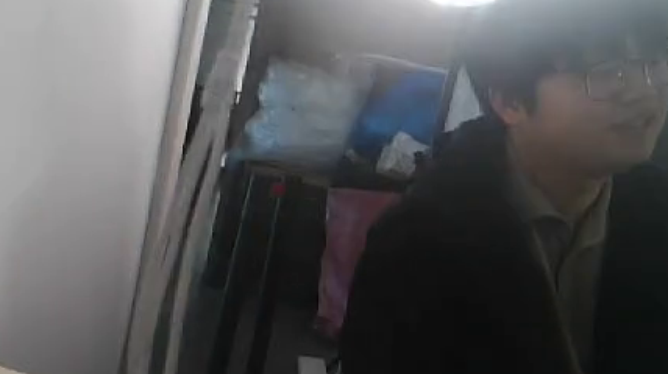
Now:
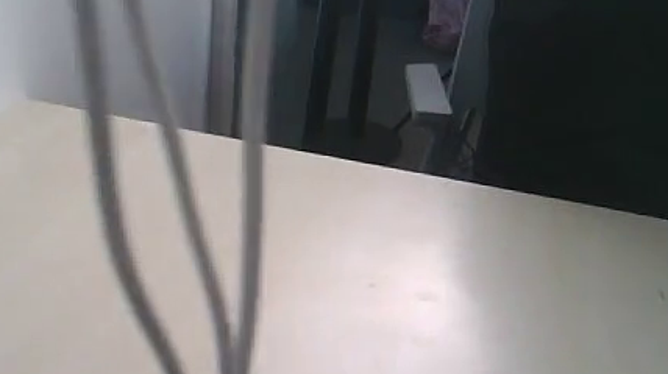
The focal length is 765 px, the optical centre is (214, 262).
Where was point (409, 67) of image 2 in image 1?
[301, 359]
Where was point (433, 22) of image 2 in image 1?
[321, 314]
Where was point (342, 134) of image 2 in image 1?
out of view
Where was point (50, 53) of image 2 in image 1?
out of view
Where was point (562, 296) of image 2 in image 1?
out of view
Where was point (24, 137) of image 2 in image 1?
out of view
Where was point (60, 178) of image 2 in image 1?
out of view
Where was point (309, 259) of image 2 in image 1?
out of view
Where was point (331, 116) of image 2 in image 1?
out of view
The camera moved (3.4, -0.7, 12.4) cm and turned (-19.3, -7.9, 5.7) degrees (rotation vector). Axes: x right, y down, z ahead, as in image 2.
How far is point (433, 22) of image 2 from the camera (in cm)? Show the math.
Match in image 1: (321, 314)
Lens distortion: small
Without the rotation = (321, 314) rotated by (19.3, 7.9, -5.7) degrees = (430, 31)
Parallax in y = 31 − 22 = 9 px, too small to triangulate
Depth ≈ 319.7 cm
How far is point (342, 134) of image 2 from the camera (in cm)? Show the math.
Match in image 1: out of view, so can't triangulate
Depth ≈ 250.2 cm
